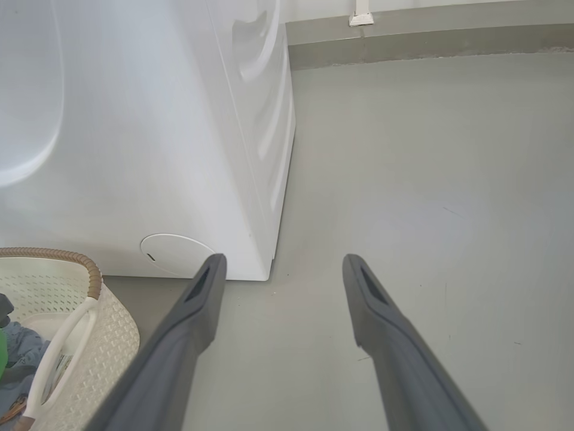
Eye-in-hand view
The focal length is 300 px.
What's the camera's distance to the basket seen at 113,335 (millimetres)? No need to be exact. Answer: Estimated at 309 mm.
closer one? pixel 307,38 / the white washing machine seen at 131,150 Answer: I'd say the white washing machine seen at 131,150.
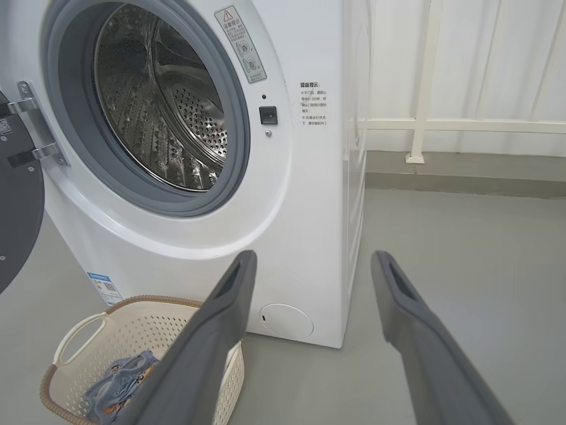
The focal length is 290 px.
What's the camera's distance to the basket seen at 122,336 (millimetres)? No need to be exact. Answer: Estimated at 557 mm.
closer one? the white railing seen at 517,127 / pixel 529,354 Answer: I'd say pixel 529,354.
